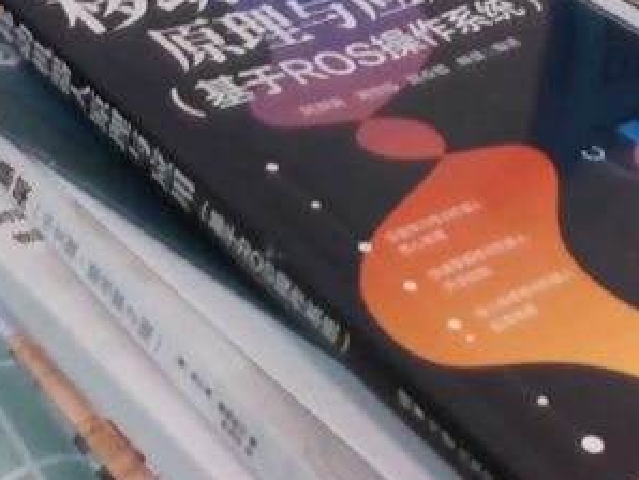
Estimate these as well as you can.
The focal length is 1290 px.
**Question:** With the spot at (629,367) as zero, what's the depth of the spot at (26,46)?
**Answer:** 9.4 cm

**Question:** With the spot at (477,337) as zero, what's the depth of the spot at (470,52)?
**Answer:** 11.3 cm

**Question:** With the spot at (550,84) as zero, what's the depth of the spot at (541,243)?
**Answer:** -6.9 cm

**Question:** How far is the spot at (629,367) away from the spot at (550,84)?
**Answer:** 12.6 cm

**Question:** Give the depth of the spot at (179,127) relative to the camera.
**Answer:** 33.5 cm

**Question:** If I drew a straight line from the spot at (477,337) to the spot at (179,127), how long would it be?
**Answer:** 10.2 cm

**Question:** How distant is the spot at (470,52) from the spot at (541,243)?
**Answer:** 9.9 cm

